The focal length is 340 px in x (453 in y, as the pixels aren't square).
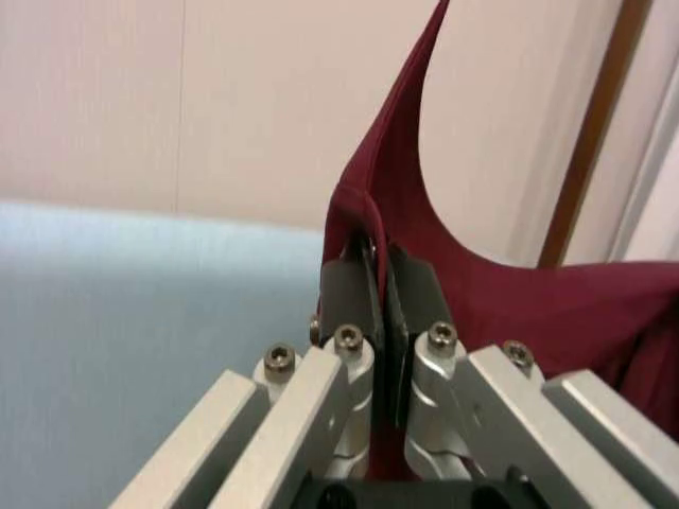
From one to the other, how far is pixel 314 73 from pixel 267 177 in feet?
0.463

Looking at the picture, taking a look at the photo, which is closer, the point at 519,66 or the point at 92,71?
the point at 92,71

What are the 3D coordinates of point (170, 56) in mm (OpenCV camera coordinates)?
(-221, -201, 452)

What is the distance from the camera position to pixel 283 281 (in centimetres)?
49.2

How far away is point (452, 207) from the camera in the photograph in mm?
710

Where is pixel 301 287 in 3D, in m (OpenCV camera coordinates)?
(-0.051, 0.032, 0.503)

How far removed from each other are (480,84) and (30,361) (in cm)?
74.2

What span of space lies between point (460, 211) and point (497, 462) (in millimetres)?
694

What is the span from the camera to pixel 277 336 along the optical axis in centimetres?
49.8

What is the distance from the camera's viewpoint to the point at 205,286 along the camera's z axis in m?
0.452

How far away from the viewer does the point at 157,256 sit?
0.432 metres

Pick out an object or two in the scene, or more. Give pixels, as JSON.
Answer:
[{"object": "red cloth", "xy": [393, 202]}]

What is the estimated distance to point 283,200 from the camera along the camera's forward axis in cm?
57.9

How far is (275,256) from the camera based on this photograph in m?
0.497

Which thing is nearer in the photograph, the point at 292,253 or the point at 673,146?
the point at 292,253

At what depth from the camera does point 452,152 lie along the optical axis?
26.06 inches

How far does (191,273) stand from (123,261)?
0.078m
